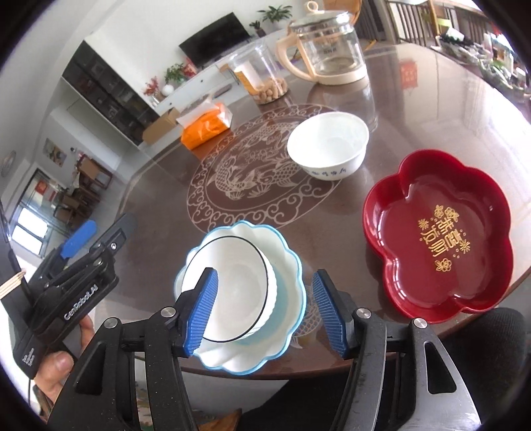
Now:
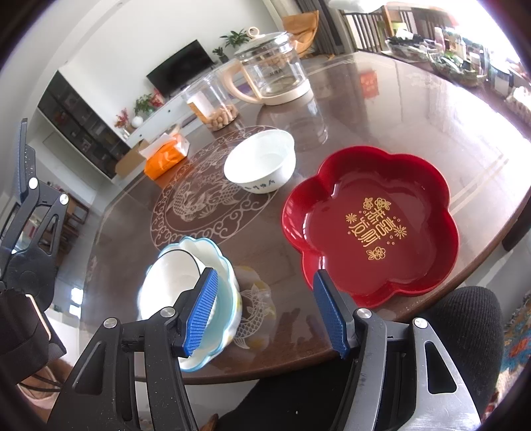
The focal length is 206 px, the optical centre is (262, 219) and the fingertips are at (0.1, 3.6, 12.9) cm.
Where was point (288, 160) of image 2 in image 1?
[363, 150]
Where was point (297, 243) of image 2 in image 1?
[374, 242]
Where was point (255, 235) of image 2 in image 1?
[316, 225]
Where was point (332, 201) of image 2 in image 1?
[406, 203]
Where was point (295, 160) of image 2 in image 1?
[365, 149]
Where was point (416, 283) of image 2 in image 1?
[474, 300]
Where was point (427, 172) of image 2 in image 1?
[494, 191]
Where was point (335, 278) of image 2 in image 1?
[406, 284]
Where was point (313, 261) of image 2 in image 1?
[387, 264]
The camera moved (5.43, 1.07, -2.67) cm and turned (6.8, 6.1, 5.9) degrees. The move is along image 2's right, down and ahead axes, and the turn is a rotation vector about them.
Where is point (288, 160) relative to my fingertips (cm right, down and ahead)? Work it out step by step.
Match in image 1: (363, 150)
Lens distortion: too large to triangulate
Depth by eye ≈ 25.9 cm
Right of the camera ≈ 3.3 cm
Down from the camera ≈ -7.7 cm
Offset = (right, down, depth) - fingertips = (3.3, -7.7, 25.9) - (0.1, 3.6, 12.9) = (3.2, -11.3, 13.0) cm
Would the fingertips close on that exact spot? no
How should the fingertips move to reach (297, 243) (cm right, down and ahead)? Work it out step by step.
Match in image 1: (374, 242)
Lens distortion: too large to triangulate
Depth by eye ≈ 19.3 cm
Right of the camera = (x - centre x) × depth / focal length = (297 - 262) × 19.3 / 206 = 3.3 cm
Down from the camera = (y - centre y) × depth / focal length = (243 - 219) × 19.3 / 206 = 2.2 cm
Offset = (right, down, depth) - fingertips = (3.3, 2.2, 19.3) - (0.1, 3.6, 12.9) = (3.2, -1.4, 6.4) cm
Would the fingertips close on that exact spot? no
